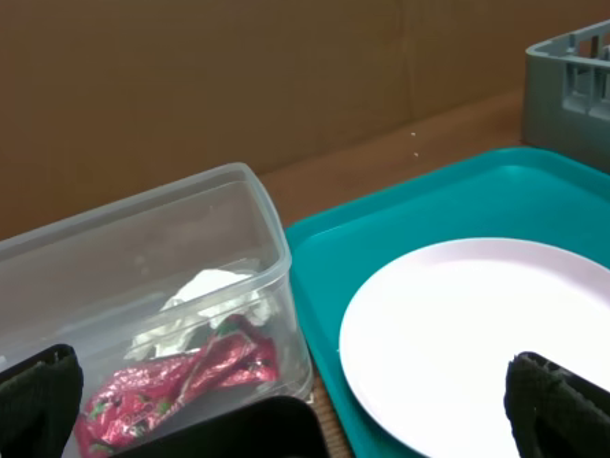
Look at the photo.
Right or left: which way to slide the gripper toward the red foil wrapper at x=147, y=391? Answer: left
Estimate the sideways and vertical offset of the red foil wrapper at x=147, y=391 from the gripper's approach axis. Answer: left by 3.8 inches / down by 6.4 inches
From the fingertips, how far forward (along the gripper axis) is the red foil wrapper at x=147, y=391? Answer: approximately 5.5 inches
